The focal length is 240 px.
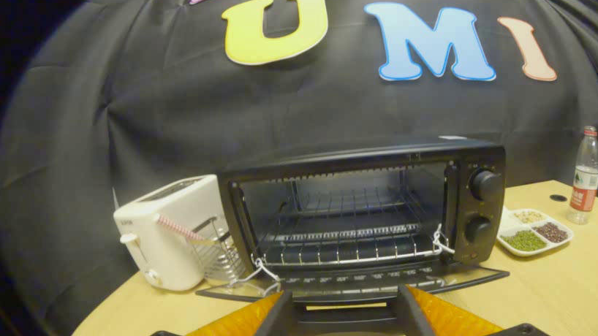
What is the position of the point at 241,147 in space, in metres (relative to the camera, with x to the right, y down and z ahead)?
(-0.154, -0.062, 0.610)

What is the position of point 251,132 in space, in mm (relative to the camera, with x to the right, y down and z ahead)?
(-125, -106, 599)

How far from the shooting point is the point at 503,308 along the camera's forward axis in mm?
137

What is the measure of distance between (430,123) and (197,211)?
0.57m

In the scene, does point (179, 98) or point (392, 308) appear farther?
point (179, 98)

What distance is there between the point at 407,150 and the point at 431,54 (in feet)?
1.60

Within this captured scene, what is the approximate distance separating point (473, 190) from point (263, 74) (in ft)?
1.84

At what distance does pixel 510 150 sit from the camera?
0.45m

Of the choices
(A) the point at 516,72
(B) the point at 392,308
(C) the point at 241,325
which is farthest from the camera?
(A) the point at 516,72

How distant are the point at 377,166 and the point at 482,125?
48.7 cm

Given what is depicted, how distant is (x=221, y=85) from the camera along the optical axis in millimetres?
593

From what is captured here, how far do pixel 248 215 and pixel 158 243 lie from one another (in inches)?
6.50

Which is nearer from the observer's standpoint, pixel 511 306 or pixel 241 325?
pixel 241 325

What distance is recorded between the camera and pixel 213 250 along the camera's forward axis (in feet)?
1.08

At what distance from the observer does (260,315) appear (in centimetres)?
10.4

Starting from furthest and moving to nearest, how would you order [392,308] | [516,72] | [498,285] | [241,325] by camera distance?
[516,72] → [498,285] → [392,308] → [241,325]

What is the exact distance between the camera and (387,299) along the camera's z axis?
0.404 ft

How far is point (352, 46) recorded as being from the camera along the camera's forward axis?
0.53 m

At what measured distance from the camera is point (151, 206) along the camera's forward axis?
305mm

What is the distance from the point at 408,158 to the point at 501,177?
0.387 feet

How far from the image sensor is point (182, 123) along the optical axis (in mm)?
628

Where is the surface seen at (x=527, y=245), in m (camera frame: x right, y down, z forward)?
(0.348, 0.131, 0.210)

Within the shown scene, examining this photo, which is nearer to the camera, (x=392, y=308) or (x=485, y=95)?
(x=392, y=308)
